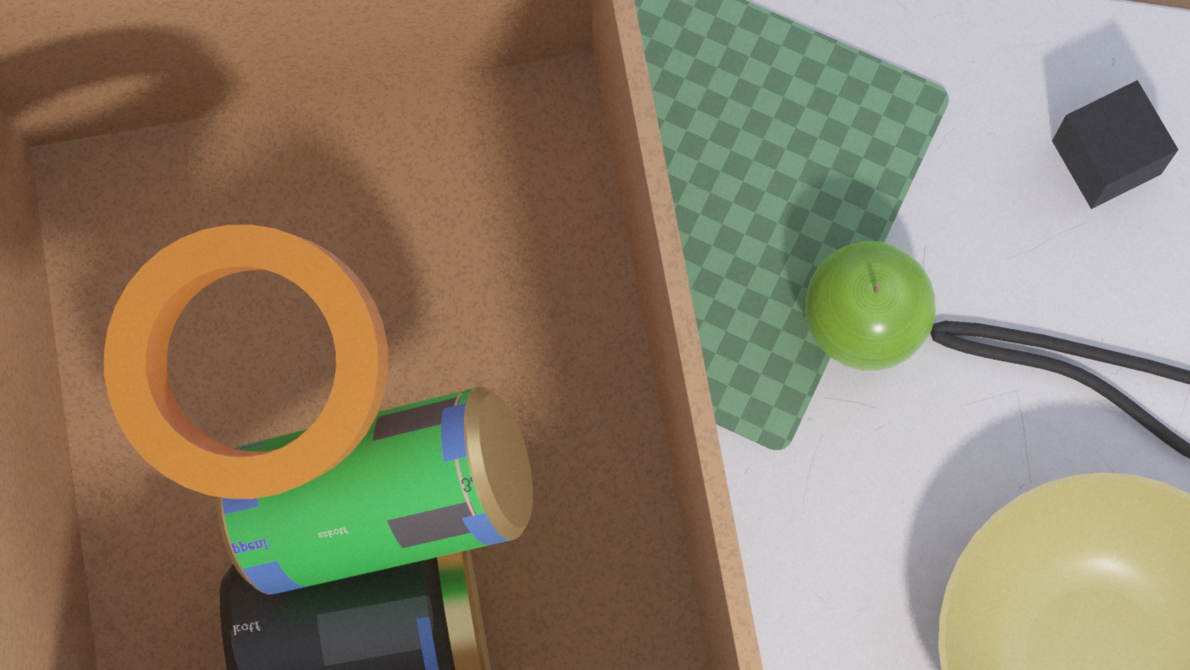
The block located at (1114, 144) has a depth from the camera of 117.9 cm.
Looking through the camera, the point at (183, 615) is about 116.4 cm away.
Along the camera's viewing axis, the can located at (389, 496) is 102.0 cm out.
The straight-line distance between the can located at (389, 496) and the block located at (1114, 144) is 40.2 cm.
